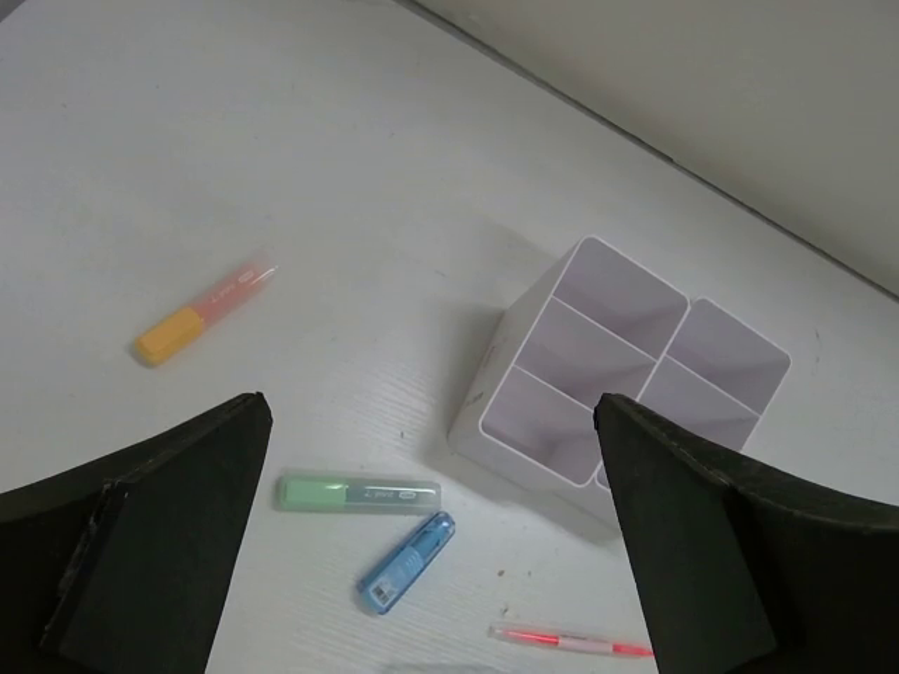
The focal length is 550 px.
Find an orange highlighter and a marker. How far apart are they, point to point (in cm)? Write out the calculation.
Orange highlighter: at (204, 313), depth ≈ 39.7 cm
Marker: at (358, 492), depth ≈ 39.4 cm
Offset across the image ≈ 17.1 cm
Depth offset = 39.7 − 39.4 = 0.3 cm
Distance = √(offset across the image² + depth offset²) = √(17.1² + 0.3²) = 17.1 cm
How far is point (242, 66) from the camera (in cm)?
48.2
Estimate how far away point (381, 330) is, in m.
0.45
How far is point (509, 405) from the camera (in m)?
0.43
